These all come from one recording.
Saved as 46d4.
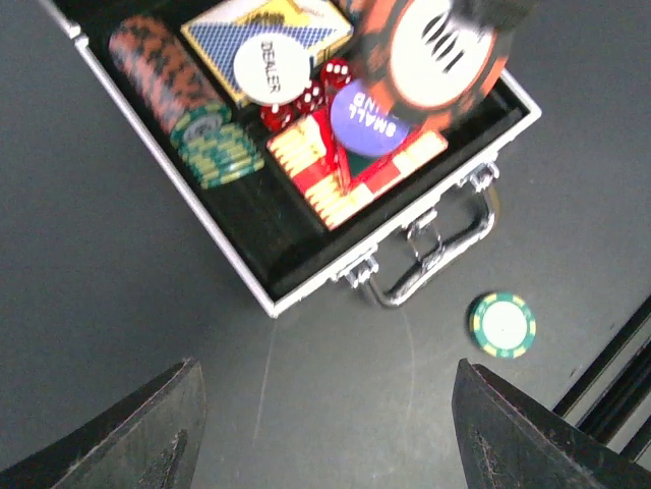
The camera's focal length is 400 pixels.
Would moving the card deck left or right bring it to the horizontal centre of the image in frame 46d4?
right
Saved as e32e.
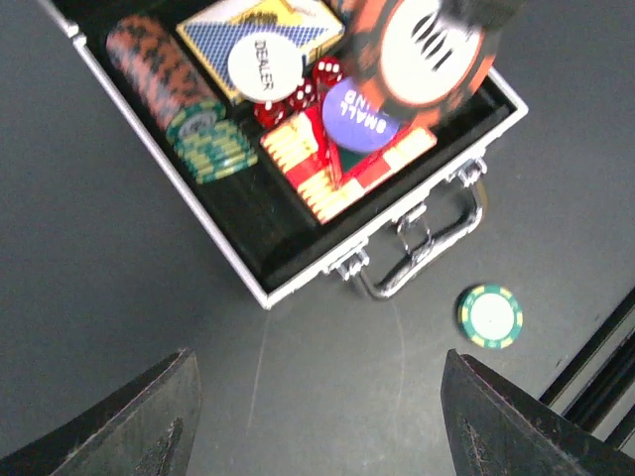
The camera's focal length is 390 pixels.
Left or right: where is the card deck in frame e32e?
left
